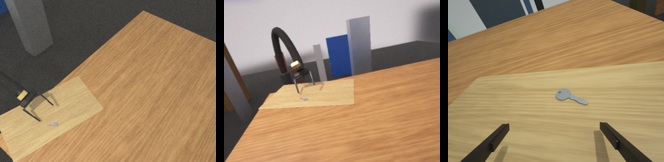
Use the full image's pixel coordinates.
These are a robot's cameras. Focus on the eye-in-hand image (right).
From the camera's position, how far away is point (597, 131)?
0.152 meters

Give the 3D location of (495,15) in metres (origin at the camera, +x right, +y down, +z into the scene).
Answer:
(-0.592, -0.635, 1.265)

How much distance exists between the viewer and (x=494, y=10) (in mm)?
1234

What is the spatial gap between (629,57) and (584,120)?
15.4 centimetres

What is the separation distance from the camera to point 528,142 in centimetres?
16.7

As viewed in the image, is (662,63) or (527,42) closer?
(662,63)

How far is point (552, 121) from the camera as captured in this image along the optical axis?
7.12 inches

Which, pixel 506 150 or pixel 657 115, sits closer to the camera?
pixel 657 115

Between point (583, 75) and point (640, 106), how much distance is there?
10.0 cm

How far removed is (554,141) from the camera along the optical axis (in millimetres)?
158

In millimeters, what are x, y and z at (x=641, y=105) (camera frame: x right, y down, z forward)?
(106, 30, 160)

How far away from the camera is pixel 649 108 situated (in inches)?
6.09

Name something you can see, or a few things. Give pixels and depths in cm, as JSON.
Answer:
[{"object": "key", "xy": [567, 95], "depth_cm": 20.5}]

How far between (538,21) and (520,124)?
1.898 feet

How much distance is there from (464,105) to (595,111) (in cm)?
26.6

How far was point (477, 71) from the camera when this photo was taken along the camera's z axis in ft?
1.298

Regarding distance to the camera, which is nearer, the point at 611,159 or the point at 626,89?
the point at 611,159

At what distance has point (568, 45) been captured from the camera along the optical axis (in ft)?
1.142
